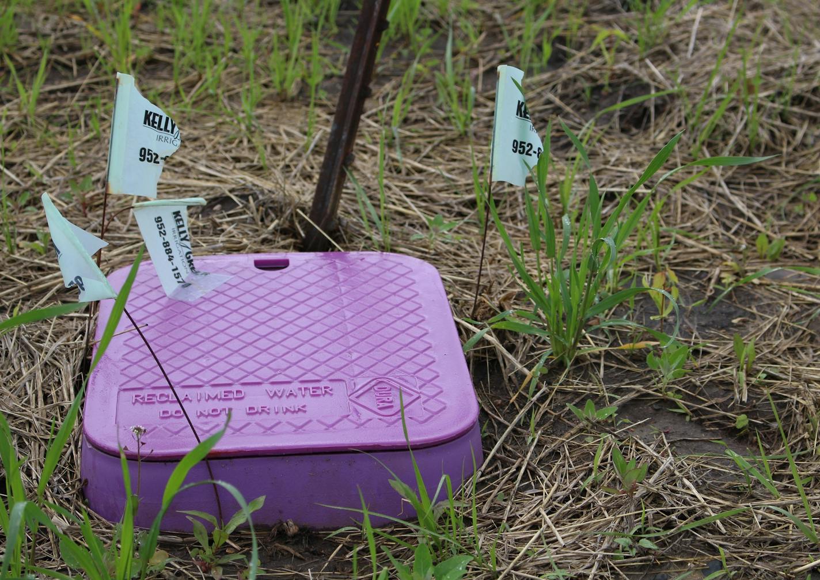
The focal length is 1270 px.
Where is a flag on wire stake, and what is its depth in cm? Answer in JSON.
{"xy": [509, 146], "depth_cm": 115.6}
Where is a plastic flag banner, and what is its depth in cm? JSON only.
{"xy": [137, 141], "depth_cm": 107.8}
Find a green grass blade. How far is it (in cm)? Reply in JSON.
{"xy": [79, 398], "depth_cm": 94.3}
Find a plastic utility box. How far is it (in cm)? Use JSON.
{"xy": [284, 387], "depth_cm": 108.7}
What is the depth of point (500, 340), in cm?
125.5
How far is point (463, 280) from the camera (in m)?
1.330
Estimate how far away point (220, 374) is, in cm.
109.9
